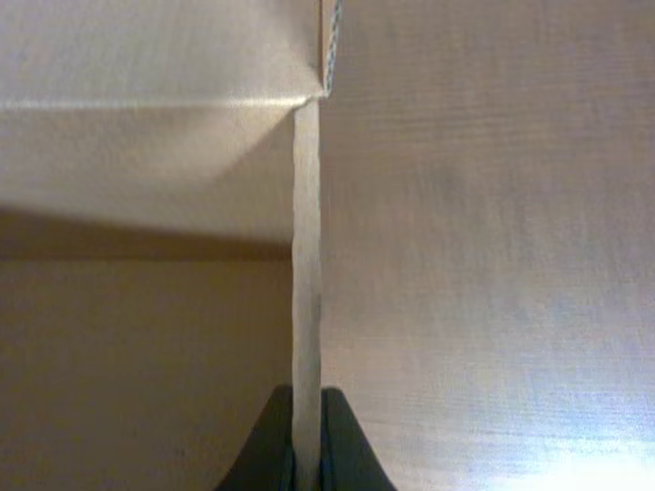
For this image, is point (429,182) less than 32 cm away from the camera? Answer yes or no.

yes

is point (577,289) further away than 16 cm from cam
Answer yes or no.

yes

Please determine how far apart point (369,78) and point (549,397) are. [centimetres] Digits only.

19.5

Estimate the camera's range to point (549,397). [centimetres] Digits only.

22.9

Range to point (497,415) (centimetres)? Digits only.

23.1

